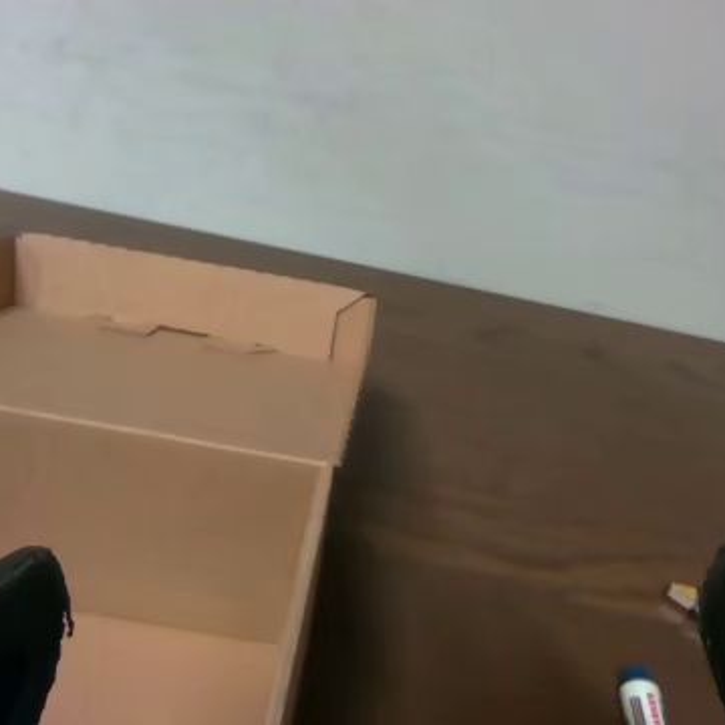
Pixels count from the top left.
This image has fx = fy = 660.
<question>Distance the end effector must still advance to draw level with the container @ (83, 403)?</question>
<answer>5.4 in more.</answer>
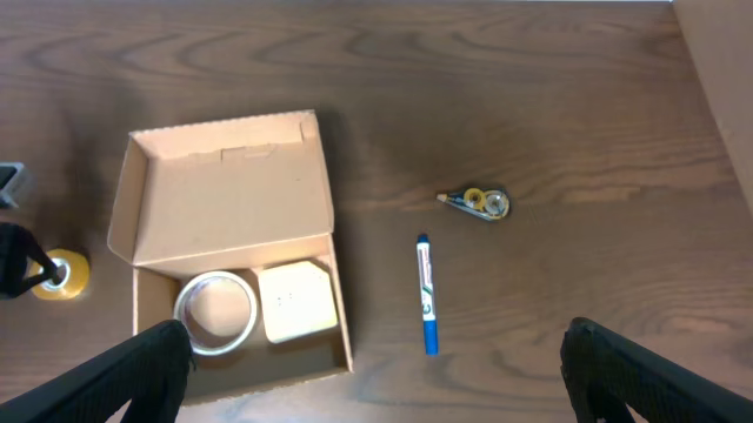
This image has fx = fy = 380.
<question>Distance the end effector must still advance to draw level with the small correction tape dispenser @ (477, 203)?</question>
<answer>15.1 in more.</answer>
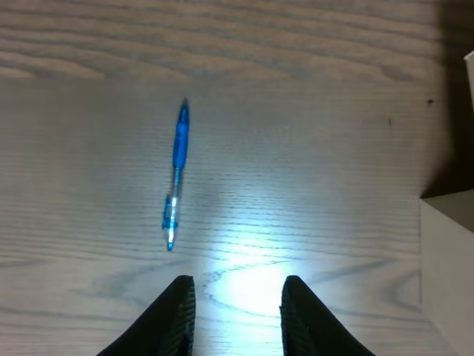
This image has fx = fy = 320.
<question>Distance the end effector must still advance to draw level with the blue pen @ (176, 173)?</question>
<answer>7.8 in more.</answer>
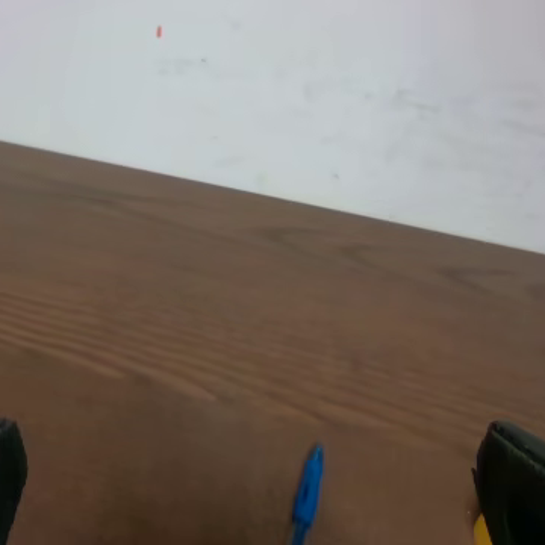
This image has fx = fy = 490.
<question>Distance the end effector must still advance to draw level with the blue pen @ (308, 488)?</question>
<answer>4.8 in more.</answer>
